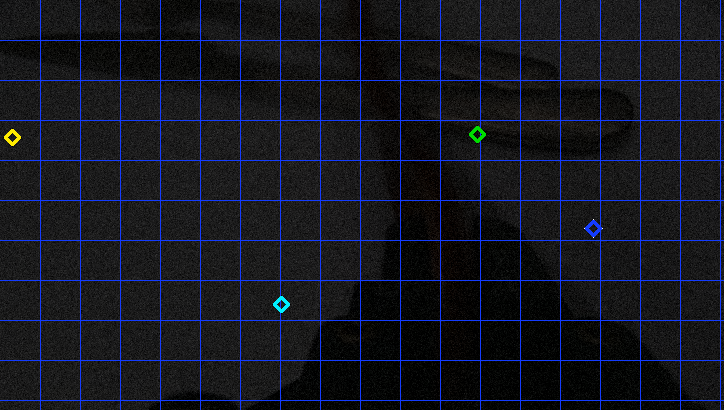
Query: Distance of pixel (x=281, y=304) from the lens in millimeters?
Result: Approximately 121mm.
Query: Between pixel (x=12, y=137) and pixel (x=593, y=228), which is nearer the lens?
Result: Pixel (x=593, y=228).
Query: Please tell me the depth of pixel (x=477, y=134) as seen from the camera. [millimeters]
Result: Approximately 129mm.
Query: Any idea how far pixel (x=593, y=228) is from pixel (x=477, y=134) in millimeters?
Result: Approximately 39mm.
